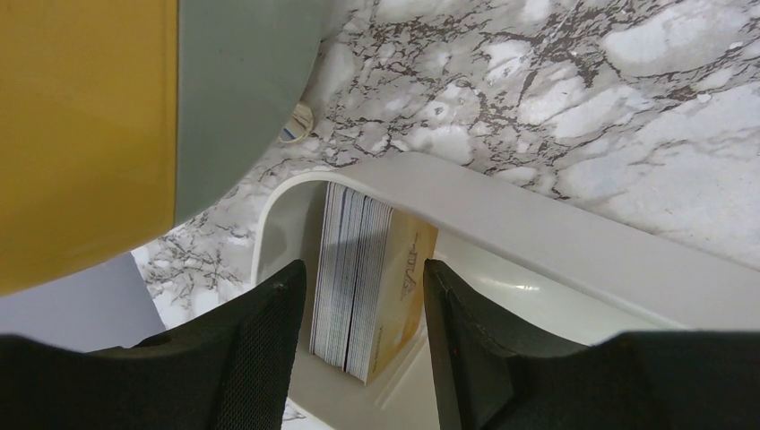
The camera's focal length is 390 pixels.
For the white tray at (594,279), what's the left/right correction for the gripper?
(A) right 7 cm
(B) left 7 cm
(A)
